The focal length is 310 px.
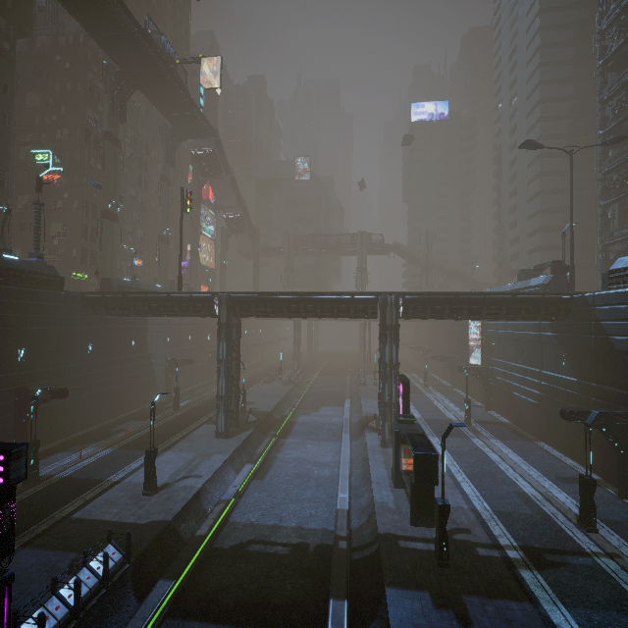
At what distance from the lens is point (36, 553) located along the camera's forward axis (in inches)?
514

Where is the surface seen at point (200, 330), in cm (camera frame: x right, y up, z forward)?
(-1780, -254, 4931)

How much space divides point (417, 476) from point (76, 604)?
13344 millimetres

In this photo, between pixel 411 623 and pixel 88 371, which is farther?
pixel 88 371

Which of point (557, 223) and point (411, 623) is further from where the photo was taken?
point (557, 223)

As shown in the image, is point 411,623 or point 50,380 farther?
point 50,380

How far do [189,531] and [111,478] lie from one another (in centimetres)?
720

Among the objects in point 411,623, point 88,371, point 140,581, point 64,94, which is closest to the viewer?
point 411,623

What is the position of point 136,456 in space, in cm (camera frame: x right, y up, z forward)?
(-1265, -1019, 2242)

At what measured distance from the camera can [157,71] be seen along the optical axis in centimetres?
3588

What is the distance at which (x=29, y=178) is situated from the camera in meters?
37.8

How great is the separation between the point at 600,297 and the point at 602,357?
3.86 metres

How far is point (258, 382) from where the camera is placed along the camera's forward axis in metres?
50.5

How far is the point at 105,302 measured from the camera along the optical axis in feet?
90.4

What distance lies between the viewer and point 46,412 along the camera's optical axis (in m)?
24.2

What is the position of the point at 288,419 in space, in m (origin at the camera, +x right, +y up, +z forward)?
(-2.74, -11.54, 34.34)

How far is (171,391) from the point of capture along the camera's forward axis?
39.8 m

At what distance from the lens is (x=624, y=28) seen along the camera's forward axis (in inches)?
1276

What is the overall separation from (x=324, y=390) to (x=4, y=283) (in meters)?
39.5

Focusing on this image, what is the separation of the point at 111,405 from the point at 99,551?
2222 centimetres

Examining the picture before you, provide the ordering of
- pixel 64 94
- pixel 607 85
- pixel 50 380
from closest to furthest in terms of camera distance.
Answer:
pixel 50 380
pixel 607 85
pixel 64 94

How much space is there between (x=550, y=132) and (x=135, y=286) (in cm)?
6573

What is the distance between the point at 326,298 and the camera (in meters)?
24.7
